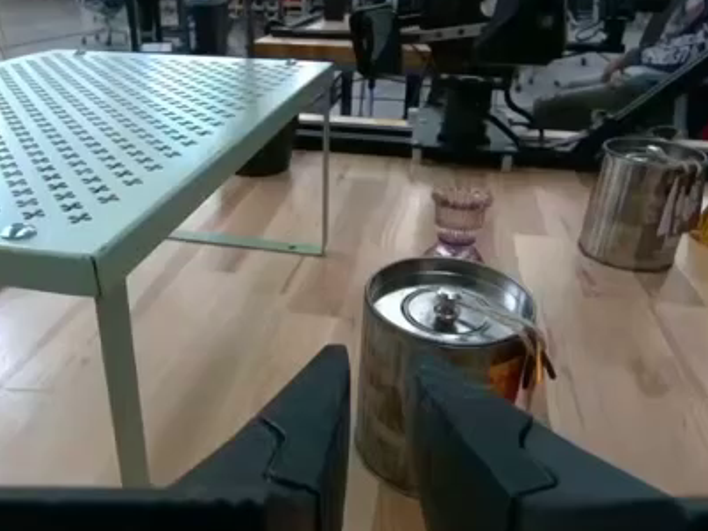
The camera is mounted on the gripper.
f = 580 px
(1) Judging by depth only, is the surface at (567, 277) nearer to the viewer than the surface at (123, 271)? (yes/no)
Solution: no
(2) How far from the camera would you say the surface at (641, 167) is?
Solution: 45.9cm
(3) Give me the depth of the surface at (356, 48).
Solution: 53.9cm
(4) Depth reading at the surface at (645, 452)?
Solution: 30.6cm
